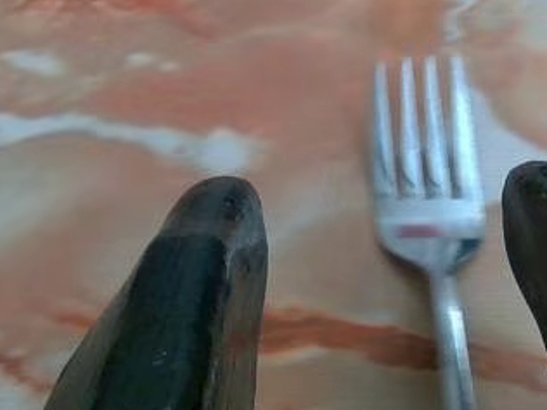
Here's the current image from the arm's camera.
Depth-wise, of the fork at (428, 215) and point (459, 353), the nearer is point (459, 353).
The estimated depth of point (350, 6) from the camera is 21.3 centimeters.
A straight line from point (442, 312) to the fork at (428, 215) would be 2.4 centimeters long.
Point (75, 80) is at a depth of 20.2 centimeters.
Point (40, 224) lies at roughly 16.8 centimeters from the camera.
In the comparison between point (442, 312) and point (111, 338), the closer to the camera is point (111, 338).
